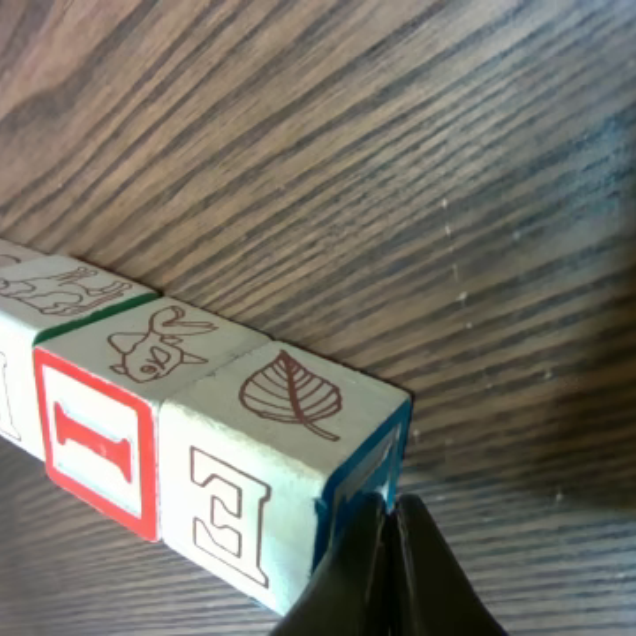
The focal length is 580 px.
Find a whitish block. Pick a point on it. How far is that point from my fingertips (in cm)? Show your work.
Where the fingertips would meet: pixel (382, 525), depth ≈ 9.5 cm
Whitish block: pixel (285, 431), depth ≈ 8.6 cm
Ahead = object depth - fingertip depth = 8.6 - 9.5 = -0.9 cm
Right of the fingertips ≈ -1.5 cm
Down from the fingertips ≈ -1.7 cm
Straight-line distance = sqrt(ahead^2 + right^2 + down^2) = sqrt((-0.9)^2 + (-1.5)^2 + (-1.7)^2) = 2.4 cm
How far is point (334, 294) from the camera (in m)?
0.104
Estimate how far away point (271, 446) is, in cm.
8.3
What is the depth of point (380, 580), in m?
0.074
